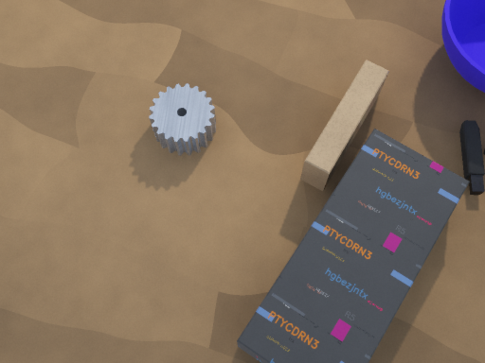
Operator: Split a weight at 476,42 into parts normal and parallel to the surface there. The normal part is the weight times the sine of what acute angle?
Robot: 86 deg
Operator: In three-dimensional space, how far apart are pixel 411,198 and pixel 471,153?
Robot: 2.8 in
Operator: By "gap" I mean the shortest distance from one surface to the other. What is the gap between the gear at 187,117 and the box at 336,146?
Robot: 2.6 in
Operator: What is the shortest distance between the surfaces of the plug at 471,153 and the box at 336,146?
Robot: 2.4 in
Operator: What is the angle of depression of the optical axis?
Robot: 69 deg
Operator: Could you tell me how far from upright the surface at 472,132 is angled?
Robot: 89 deg
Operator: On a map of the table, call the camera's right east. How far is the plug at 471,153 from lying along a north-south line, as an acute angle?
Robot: 4 deg
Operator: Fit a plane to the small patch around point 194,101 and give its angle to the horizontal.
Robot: 0 deg
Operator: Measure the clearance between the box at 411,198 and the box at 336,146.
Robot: 0.3 in
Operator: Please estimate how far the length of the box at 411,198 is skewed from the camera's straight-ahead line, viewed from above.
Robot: 35 deg
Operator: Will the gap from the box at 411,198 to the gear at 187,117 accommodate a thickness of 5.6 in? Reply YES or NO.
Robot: NO
